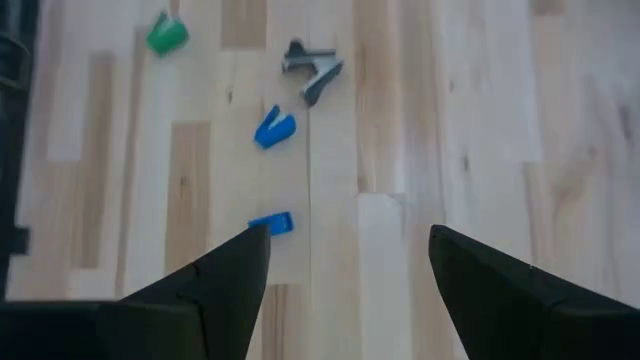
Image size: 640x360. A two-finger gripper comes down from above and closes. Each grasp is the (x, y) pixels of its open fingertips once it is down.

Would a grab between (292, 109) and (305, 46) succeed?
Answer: Yes

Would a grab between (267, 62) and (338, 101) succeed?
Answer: Yes

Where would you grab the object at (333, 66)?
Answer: [[276, 62], [347, 80]]

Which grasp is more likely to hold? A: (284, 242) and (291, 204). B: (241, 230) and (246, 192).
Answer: A

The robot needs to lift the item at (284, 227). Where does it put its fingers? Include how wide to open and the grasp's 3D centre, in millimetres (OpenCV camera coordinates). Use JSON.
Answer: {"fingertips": [[279, 246], [287, 199]], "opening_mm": 43, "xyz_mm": [-33, 37, 294]}

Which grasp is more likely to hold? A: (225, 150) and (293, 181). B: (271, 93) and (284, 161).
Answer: B

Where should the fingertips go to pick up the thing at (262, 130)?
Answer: [[255, 118], [299, 146]]

